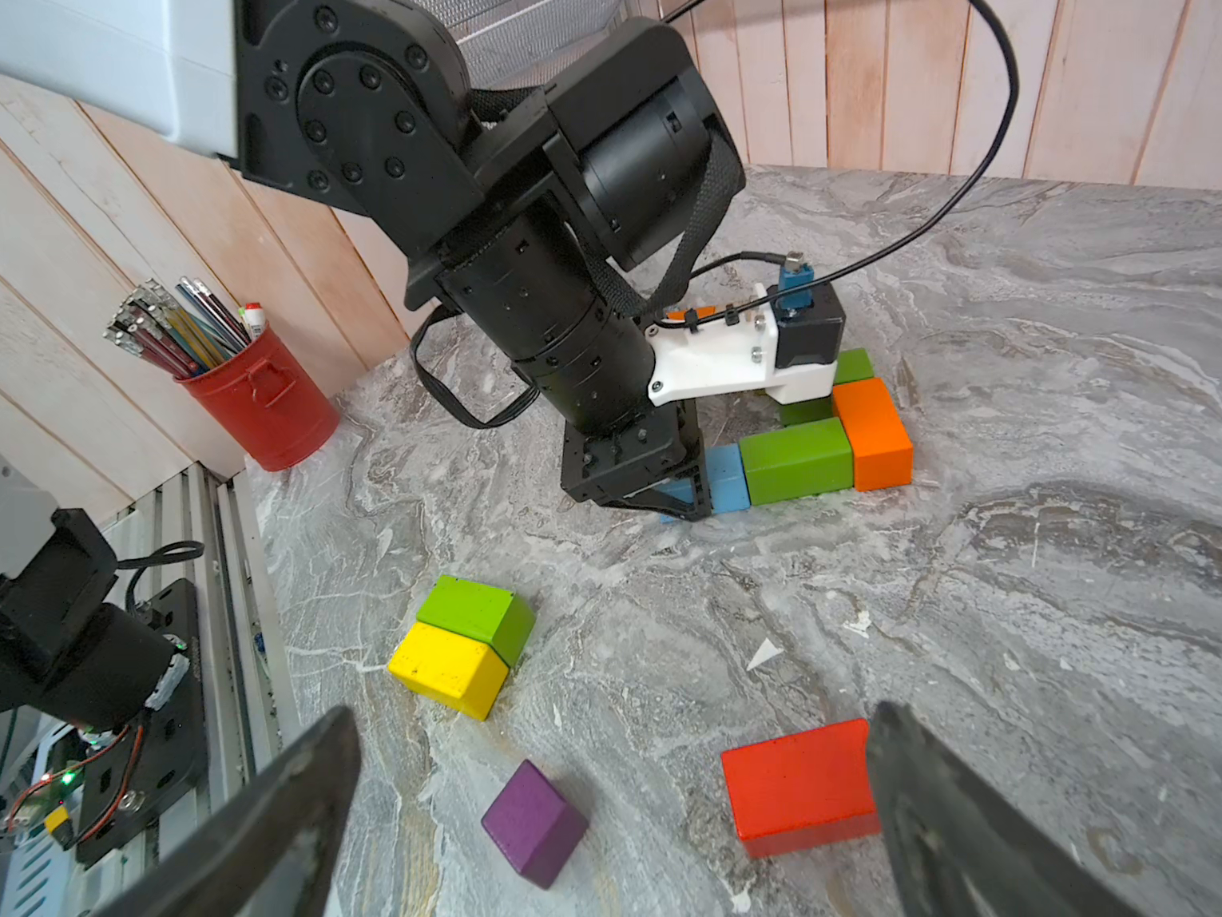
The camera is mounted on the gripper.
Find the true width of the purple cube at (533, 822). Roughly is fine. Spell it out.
Four centimetres.

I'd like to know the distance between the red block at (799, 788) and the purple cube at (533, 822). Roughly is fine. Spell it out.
Eleven centimetres.

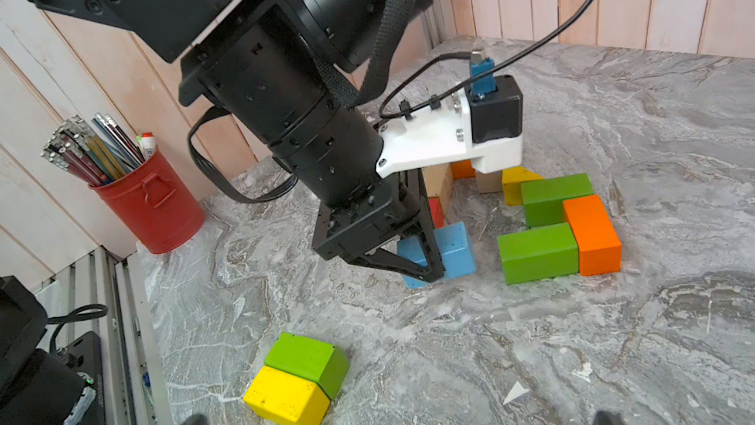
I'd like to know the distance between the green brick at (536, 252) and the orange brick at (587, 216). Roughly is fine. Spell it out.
Six centimetres.

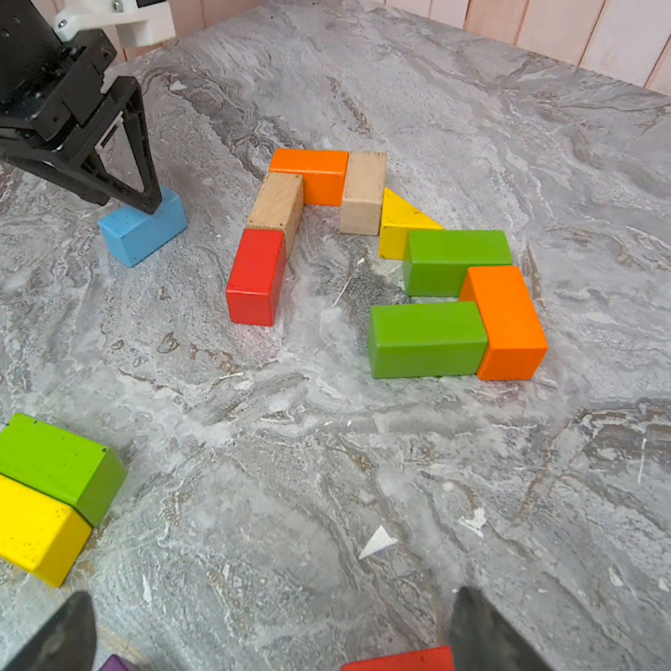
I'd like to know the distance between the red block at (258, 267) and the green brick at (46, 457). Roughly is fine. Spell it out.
Sixteen centimetres.

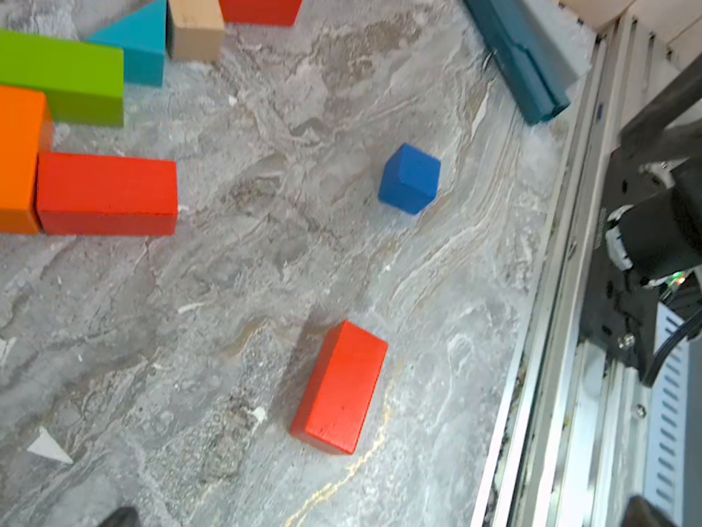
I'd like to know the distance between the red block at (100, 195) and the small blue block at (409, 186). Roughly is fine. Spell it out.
Eighteen centimetres.

